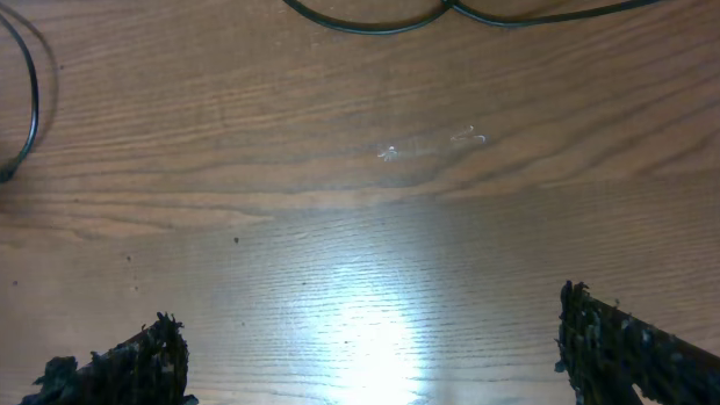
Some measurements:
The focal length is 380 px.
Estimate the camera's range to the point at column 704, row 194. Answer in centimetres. roughly 27.1 centimetres
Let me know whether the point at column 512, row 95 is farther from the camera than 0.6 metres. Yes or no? no
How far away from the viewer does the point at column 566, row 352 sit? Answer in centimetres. roughly 8.4 centimetres
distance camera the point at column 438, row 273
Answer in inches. roughly 12.4 inches
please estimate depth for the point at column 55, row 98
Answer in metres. roughly 0.339 metres
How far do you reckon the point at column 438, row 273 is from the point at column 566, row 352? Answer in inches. roughly 9.1 inches
